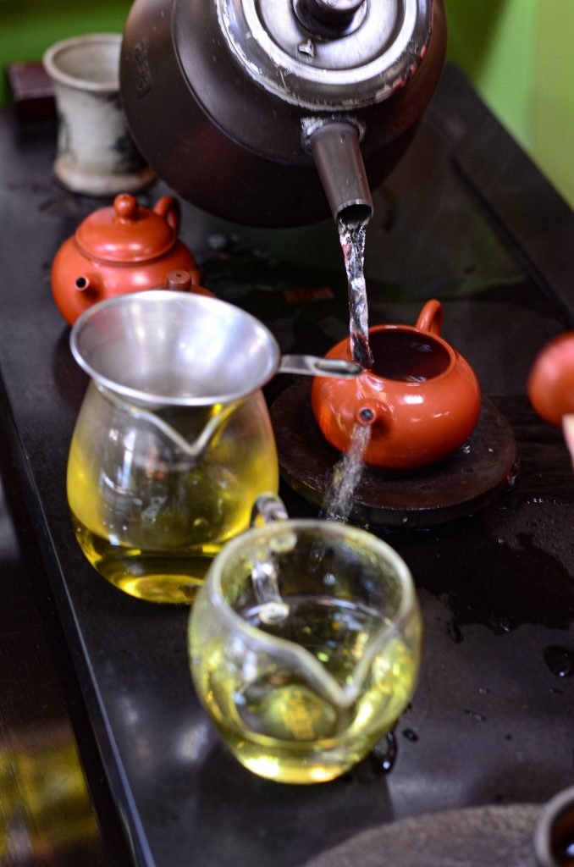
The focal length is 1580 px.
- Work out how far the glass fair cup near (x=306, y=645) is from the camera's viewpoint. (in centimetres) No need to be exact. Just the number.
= 61
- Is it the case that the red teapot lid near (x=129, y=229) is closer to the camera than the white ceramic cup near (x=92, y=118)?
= yes
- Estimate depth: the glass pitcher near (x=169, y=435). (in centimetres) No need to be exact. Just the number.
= 59
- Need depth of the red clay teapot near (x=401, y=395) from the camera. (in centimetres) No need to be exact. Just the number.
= 70
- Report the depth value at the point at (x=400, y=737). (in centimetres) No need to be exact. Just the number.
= 62
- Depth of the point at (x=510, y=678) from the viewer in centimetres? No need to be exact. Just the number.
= 64
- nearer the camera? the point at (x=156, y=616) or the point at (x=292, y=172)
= point at (x=156, y=616)
